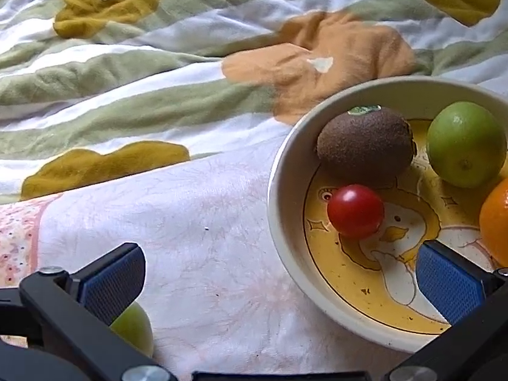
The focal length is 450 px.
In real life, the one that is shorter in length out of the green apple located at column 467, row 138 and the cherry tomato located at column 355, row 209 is the cherry tomato.
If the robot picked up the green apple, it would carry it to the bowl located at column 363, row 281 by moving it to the left in the frame.
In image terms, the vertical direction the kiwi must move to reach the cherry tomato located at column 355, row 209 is down.
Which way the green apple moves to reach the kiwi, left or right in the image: left.
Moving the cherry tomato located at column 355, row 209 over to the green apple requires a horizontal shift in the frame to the right.
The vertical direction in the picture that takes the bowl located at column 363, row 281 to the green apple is up.
